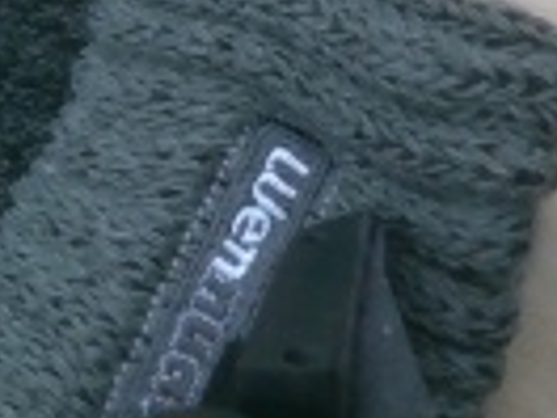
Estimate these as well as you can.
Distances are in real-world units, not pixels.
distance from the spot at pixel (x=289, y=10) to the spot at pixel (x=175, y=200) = 0.028 meters
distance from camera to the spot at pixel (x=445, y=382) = 0.096 meters
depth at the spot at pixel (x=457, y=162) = 0.099 meters
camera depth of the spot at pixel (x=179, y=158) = 0.120 meters
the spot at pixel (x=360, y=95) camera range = 0.108 meters
